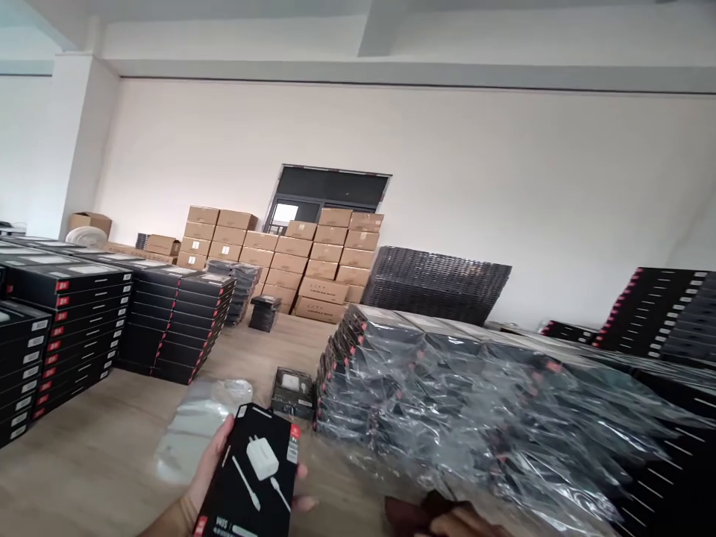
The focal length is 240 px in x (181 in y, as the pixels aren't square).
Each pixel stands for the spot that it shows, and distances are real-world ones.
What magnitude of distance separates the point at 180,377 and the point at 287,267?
1.98 m

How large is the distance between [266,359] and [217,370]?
0.572 feet

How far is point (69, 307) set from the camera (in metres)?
0.23

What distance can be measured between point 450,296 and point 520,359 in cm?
230.3

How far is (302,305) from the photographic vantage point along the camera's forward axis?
215.1 cm

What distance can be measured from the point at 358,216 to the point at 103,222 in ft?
10.71

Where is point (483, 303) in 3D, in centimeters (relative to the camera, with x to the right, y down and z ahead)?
(106.1, 43.4, 293.9)

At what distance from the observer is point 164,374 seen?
448 millimetres

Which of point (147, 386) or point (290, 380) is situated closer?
point (147, 386)

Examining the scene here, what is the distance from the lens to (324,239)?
2445mm

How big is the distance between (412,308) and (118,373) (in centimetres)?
241.8

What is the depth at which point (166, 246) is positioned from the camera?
247.5 cm

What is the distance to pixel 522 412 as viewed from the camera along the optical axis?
53.4 centimetres

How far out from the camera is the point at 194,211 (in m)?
2.10

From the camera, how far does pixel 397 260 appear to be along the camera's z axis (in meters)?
2.84

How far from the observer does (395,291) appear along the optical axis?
8.741 feet

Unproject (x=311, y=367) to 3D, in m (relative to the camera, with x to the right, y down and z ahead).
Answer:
(-0.140, 0.415, 0.772)

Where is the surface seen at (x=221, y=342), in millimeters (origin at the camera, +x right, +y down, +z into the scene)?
(-442, 346, 723)

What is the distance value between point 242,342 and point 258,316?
0.583 feet
